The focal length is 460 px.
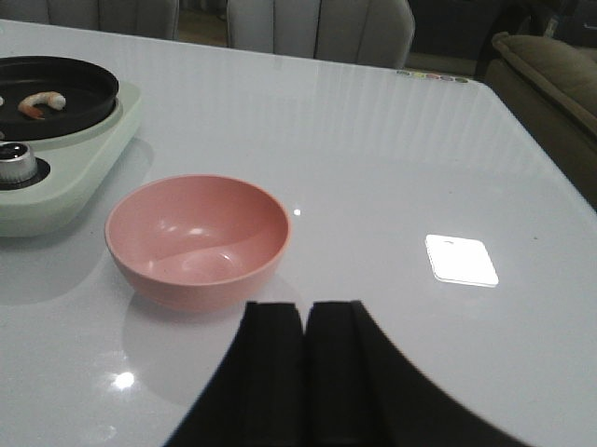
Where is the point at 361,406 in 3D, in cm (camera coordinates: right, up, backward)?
(1.1, -3.3, -7.8)

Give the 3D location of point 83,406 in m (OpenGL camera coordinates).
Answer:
(-0.130, -0.119, -0.285)

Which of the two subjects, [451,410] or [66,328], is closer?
[451,410]

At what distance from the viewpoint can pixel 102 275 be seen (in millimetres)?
372

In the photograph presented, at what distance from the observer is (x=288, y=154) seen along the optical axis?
567 millimetres

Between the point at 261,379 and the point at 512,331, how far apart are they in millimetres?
351

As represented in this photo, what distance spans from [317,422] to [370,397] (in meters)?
0.010

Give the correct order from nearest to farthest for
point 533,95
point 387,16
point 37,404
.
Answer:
point 37,404
point 387,16
point 533,95

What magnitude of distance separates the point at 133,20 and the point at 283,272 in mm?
1098

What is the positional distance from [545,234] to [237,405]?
50.1 cm

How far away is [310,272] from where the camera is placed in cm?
40.1

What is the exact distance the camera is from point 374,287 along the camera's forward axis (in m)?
0.396

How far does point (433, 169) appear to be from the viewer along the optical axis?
1.905 feet

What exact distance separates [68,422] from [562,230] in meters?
0.492

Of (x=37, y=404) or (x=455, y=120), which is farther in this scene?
(x=455, y=120)

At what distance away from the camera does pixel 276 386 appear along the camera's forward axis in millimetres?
80

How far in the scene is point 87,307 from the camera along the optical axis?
1.131ft

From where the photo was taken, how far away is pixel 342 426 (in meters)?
0.074

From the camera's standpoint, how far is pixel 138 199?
0.362m

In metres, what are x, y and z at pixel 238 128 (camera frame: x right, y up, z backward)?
(-0.076, 0.112, -0.605)

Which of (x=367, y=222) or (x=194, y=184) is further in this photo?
(x=367, y=222)

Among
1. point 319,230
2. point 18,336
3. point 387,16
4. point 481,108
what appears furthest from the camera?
point 387,16

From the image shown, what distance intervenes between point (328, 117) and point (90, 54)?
0.401 m
